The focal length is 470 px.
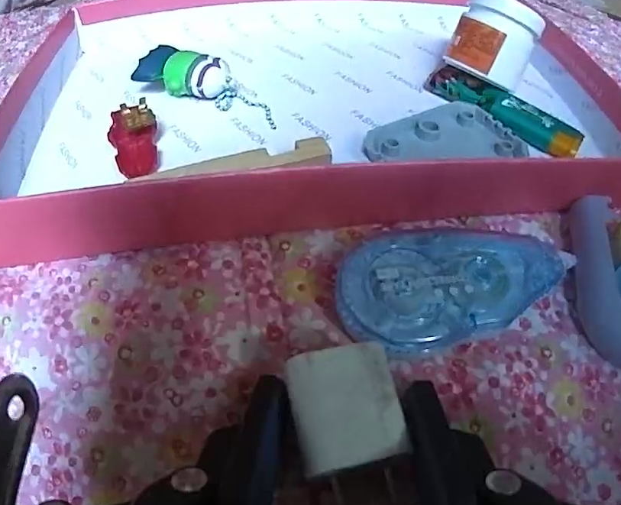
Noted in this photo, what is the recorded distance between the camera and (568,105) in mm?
223

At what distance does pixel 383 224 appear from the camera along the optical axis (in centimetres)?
16.2

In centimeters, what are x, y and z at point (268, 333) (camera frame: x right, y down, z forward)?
(-1.3, 2.4, 13.6)

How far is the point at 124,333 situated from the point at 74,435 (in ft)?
0.116

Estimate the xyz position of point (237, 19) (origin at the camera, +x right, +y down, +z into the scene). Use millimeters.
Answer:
(-46, -140, 255)

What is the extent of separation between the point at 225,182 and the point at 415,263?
61 millimetres

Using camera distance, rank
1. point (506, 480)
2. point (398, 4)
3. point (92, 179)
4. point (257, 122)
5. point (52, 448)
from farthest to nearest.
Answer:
point (398, 4)
point (257, 122)
point (92, 179)
point (52, 448)
point (506, 480)

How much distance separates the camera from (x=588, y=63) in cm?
20.3

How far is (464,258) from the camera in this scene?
0.461 feet

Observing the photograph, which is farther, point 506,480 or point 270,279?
point 270,279

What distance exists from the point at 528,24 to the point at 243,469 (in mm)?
216

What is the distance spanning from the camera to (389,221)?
0.162 metres

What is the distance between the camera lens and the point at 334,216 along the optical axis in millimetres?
154

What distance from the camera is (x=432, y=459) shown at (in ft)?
0.278

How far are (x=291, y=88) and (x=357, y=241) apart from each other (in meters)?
0.098

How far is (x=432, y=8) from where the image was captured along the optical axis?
26.5 cm

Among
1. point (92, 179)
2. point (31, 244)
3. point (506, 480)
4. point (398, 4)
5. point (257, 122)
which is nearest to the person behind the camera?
point (506, 480)

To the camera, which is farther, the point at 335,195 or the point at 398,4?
the point at 398,4

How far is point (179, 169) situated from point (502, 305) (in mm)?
119

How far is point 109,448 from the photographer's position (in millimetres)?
112

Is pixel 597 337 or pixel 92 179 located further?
pixel 92 179

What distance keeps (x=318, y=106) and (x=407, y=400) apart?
0.473 feet

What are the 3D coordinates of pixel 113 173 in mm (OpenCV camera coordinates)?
(-80, -32, 175)
